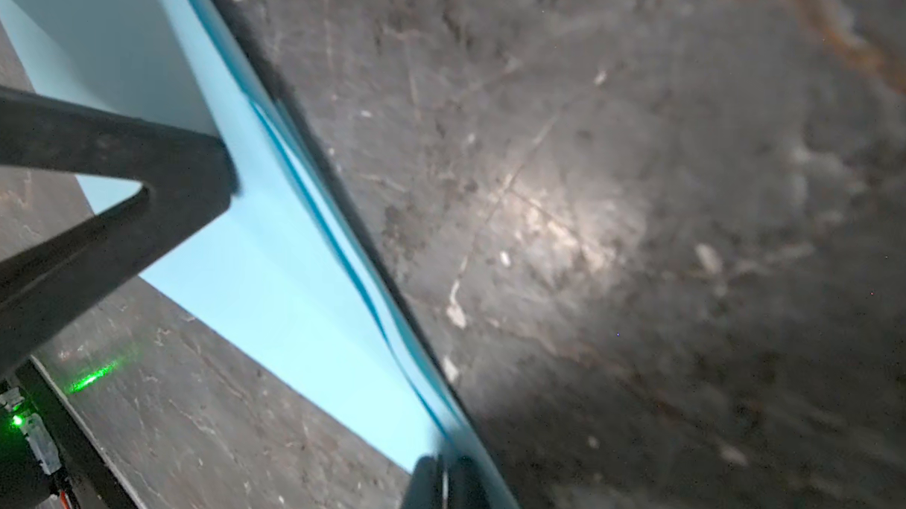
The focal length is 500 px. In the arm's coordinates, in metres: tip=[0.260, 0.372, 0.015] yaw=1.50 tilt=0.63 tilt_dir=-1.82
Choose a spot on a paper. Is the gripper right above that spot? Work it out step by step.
Paper: at (259, 273)
Where the gripper would land: (452, 466)
Gap right in the image ≈ -0.052 m
Gap up in the image ≈ 0.024 m
Image right, in the arm's axes = (cos(yaw), sin(yaw)) = (cos(1.50), sin(1.50)) = (0.071, 0.997)
Image up, in the arm's axes = (-sin(yaw), cos(yaw)) = (-0.997, 0.071)
Move = gap right × image right + gap up × image up = -0.052 × (0.071, 0.997) + 0.024 × (-0.997, 0.071) = (-0.028, -0.050) m
Target = tip + move = (0.260, 0.372) + (-0.028, -0.050) = (0.232, 0.322) m
Distance to move = √((-0.028)² + (-0.050)²) = 0.057 m
Lined up (within 0.02 m)? 0.057 ≥ 0.02, so no
